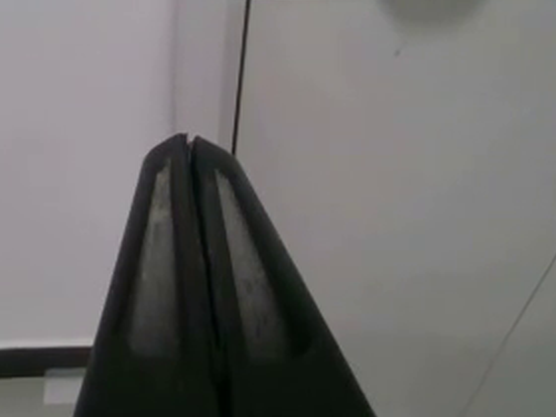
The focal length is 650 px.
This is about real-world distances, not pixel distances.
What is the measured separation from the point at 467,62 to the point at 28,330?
627 mm

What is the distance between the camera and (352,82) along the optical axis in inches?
13.11

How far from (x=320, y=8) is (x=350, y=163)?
3.81 inches

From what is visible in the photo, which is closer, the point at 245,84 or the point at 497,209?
the point at 245,84

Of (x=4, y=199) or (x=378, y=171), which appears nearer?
(x=378, y=171)

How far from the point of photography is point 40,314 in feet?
2.483

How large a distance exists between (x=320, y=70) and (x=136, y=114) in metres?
0.314

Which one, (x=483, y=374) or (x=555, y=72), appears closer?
(x=555, y=72)

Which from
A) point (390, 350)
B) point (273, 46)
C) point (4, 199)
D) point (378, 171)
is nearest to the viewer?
point (273, 46)

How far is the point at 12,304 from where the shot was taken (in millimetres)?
736

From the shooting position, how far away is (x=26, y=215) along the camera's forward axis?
0.649 metres

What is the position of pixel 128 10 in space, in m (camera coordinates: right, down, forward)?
(-0.126, -0.166, 0.527)

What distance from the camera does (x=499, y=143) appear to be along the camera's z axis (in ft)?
1.270

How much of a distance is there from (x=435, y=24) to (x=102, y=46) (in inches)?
12.54

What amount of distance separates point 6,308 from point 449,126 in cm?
57.6

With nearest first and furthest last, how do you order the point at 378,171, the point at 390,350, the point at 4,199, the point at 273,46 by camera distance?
the point at 273,46 → the point at 378,171 → the point at 390,350 → the point at 4,199

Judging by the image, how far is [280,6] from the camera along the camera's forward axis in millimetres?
294

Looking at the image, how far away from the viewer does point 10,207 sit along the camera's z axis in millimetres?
637

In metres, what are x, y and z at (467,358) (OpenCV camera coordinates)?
(0.137, 0.112, 0.535)

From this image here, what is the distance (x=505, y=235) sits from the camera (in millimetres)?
442

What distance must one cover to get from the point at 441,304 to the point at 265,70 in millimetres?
239

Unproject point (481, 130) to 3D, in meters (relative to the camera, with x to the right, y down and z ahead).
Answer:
(0.105, -0.042, 0.377)

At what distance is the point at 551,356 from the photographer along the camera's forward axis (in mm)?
553
